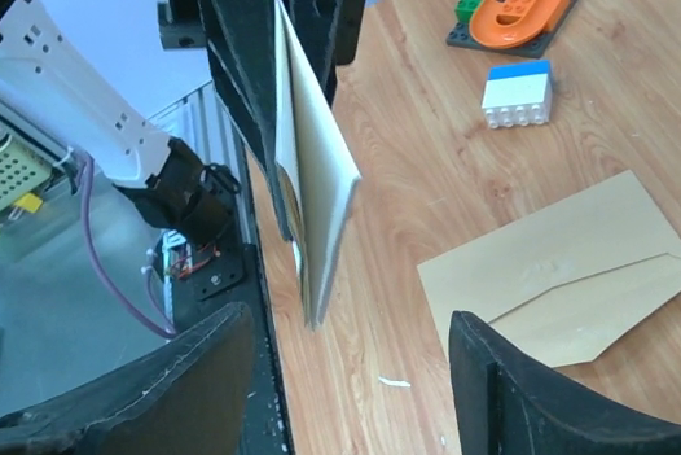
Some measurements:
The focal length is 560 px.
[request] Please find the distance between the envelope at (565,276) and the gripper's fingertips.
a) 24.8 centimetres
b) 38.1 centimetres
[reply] b
